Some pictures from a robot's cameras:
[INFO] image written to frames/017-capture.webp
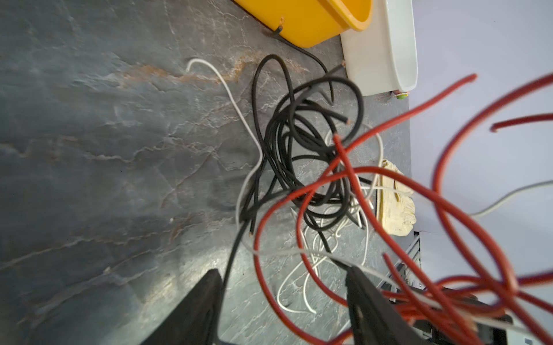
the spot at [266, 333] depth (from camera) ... 164 mm
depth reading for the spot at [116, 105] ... 100 mm
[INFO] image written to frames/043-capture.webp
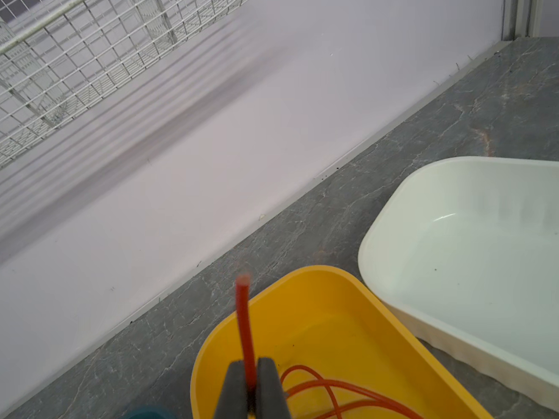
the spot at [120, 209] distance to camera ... 374 mm
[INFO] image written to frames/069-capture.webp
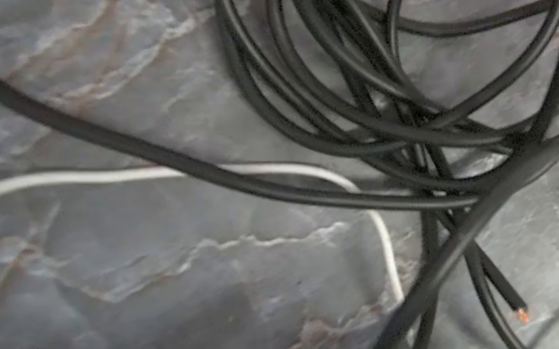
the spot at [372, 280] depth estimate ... 111 mm
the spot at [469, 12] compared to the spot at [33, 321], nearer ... the spot at [33, 321]
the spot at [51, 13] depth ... 112 mm
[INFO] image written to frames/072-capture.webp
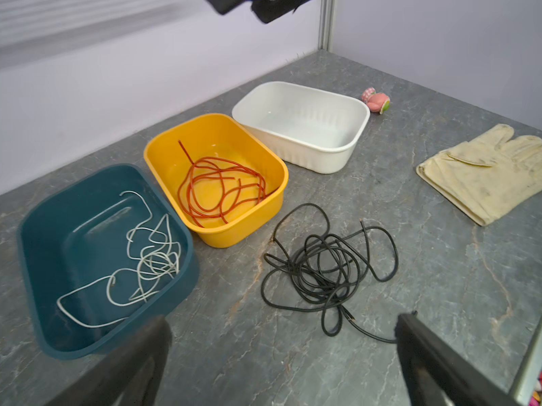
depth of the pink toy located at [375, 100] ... 496 mm
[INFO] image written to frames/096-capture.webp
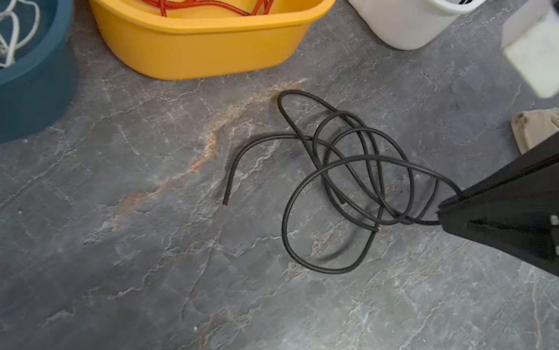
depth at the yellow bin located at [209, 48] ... 209 mm
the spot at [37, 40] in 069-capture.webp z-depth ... 111 mm
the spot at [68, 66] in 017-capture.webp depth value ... 88 mm
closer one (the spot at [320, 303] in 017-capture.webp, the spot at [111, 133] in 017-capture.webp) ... the spot at [111, 133] in 017-capture.webp
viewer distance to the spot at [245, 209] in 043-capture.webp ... 466 mm
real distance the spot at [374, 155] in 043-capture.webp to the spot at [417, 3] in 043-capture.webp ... 223 mm
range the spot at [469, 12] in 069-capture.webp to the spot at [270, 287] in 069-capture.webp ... 84 mm
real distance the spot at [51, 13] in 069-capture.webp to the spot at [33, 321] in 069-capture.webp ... 53 mm
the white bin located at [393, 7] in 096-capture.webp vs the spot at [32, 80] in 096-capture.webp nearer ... the spot at [32, 80] in 096-capture.webp
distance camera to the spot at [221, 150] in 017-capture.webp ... 141 mm
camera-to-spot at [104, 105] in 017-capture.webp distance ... 96 mm
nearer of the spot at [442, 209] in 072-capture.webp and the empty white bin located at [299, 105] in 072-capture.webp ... the spot at [442, 209] in 072-capture.webp
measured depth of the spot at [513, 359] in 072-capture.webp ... 239 mm
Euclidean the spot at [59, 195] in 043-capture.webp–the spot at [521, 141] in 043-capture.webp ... 561 mm
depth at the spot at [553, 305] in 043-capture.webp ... 243 mm
